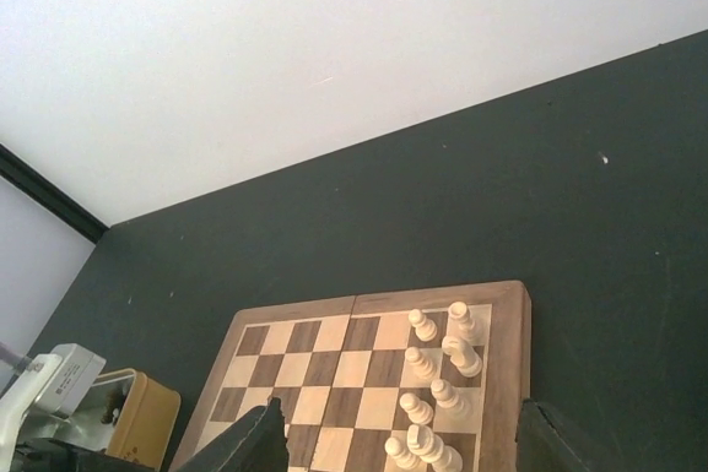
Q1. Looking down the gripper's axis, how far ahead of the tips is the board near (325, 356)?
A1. Approximately 24.5 centimetres.

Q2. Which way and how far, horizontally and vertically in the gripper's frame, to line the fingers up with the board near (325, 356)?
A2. It's 5.8 centimetres left and 16.7 centimetres down.

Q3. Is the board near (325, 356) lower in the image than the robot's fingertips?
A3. No.

